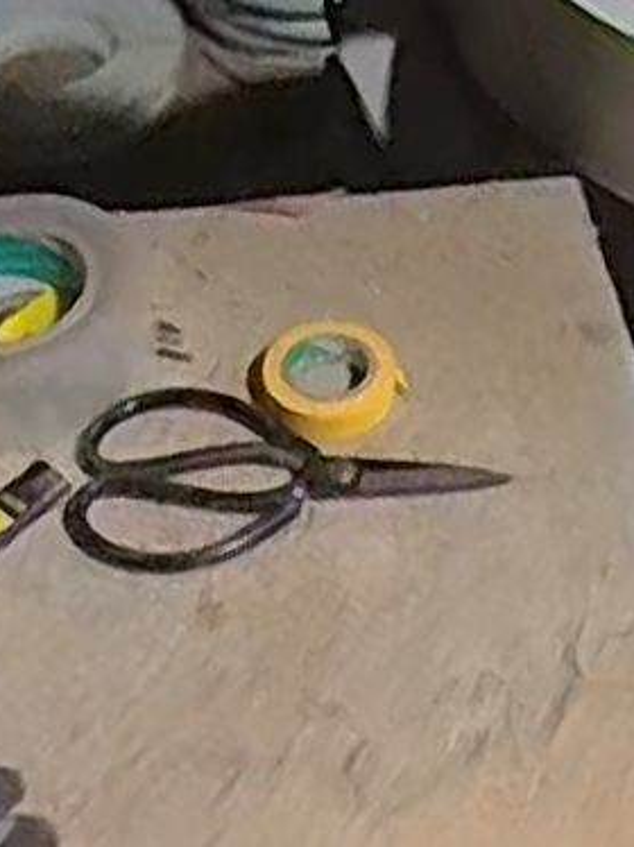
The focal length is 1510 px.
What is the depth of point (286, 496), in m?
0.672
